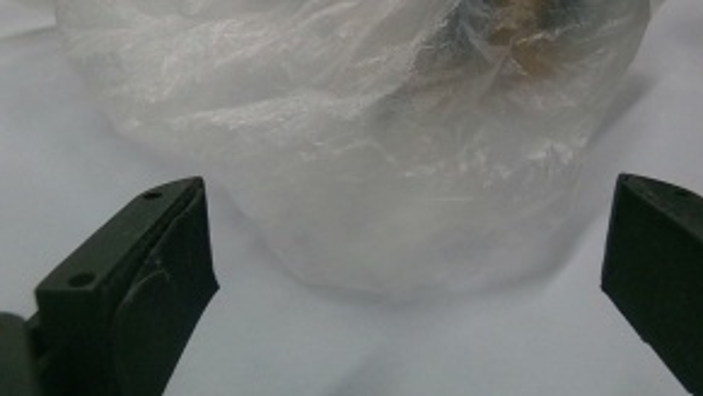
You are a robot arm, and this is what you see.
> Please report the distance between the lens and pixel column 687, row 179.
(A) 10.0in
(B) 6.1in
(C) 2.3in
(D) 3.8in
A
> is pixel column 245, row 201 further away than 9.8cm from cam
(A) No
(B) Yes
B
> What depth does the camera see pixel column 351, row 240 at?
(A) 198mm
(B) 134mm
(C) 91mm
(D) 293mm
A
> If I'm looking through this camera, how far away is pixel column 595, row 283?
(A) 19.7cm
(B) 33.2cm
A
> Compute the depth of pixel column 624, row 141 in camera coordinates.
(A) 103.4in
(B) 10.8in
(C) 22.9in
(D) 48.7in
B
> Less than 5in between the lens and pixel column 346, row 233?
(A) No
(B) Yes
A
